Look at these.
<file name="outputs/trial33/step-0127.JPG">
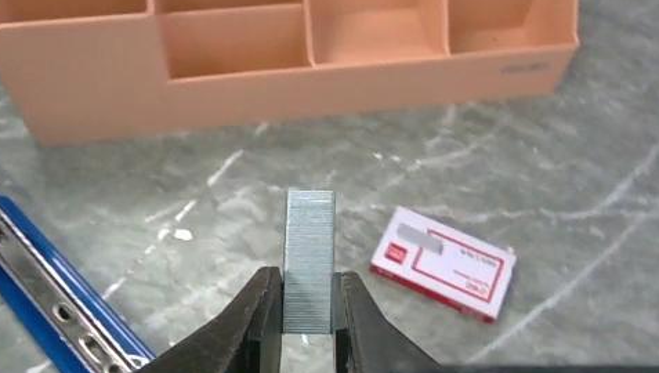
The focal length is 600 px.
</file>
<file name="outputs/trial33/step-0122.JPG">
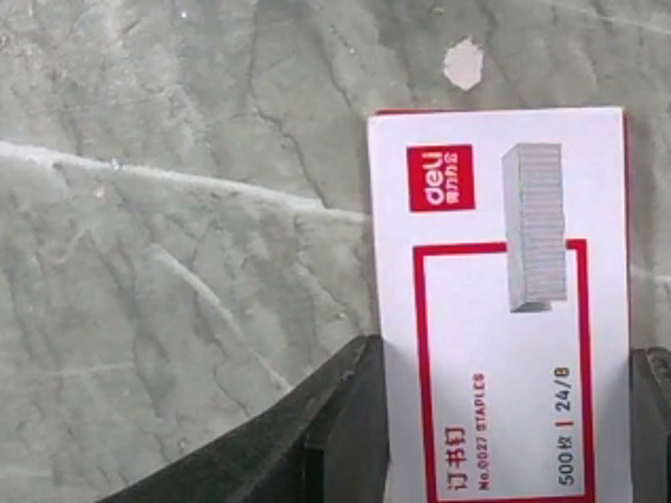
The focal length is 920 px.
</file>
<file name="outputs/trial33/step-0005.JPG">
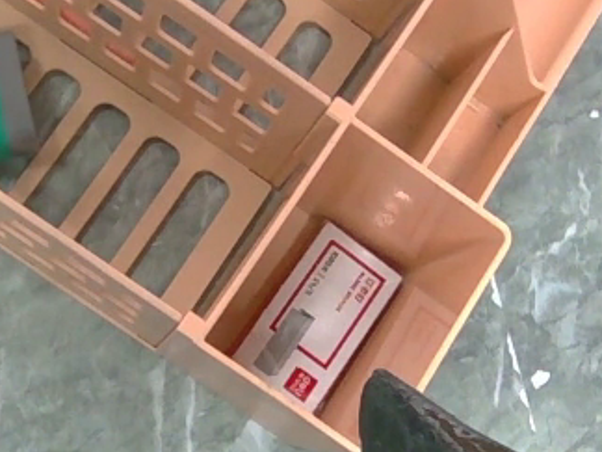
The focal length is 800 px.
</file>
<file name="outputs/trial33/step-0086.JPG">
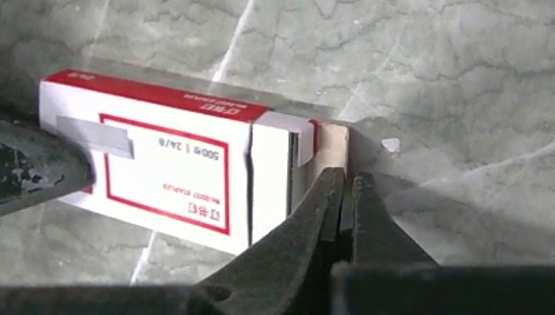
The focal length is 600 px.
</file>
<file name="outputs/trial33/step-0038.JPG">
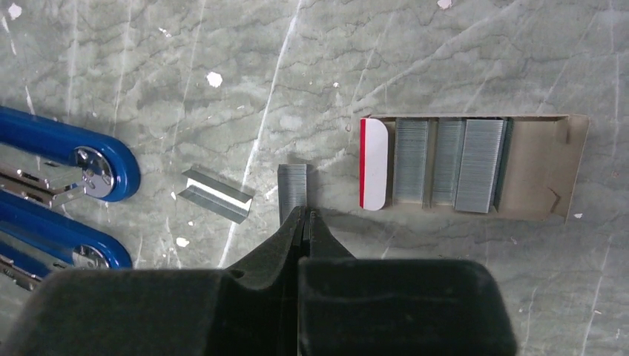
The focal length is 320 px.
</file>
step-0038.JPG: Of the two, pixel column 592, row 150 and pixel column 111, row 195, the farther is pixel column 111, row 195.
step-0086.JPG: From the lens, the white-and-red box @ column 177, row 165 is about 166 mm away.
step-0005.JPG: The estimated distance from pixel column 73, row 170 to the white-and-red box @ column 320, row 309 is 111 mm.
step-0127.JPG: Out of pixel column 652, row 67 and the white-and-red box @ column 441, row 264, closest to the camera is the white-and-red box @ column 441, row 264.
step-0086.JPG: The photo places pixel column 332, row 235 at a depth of 101 mm.
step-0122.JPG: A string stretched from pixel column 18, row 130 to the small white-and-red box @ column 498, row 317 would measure 83 mm.
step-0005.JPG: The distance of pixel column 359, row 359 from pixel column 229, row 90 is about 113 mm.
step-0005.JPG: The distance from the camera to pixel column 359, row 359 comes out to 309 mm.
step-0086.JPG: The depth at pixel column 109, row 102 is 170 mm.
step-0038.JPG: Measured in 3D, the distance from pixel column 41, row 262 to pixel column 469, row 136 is 235 mm.
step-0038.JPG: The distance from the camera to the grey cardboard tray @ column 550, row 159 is 117 mm.
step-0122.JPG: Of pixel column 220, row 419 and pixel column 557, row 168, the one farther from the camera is pixel column 220, row 419.
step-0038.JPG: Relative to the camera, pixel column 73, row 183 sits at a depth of 152 mm.
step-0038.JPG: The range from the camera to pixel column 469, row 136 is 117 mm.
